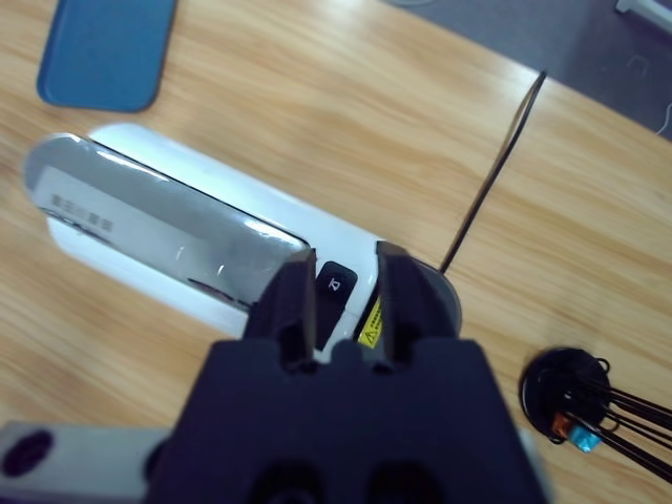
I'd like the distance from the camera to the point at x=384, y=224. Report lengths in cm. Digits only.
39.3

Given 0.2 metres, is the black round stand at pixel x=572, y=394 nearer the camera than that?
no

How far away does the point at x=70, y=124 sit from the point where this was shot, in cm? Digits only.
39.9

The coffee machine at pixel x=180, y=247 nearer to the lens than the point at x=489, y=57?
yes

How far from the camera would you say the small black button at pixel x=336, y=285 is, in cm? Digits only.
16.8

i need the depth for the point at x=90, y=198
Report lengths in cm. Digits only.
17.1

